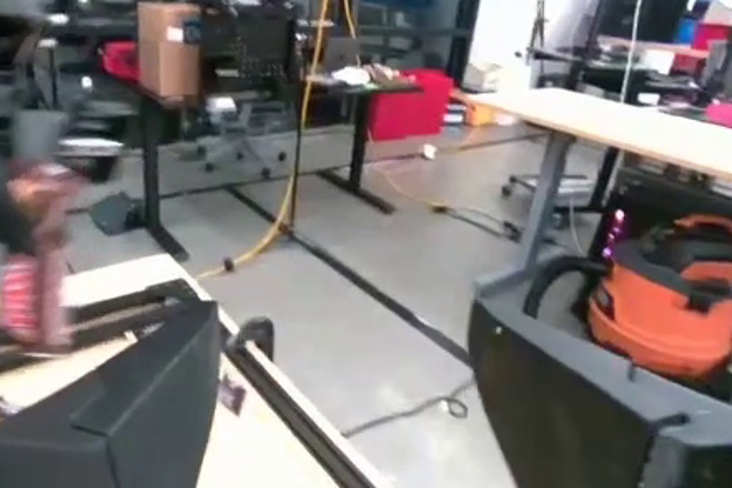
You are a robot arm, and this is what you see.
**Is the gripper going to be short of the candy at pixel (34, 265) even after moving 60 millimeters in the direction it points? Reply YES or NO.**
YES

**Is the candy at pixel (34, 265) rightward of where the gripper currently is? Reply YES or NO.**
NO

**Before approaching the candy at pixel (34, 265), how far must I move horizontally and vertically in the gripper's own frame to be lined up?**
left by 138 millimeters and down by 50 millimeters

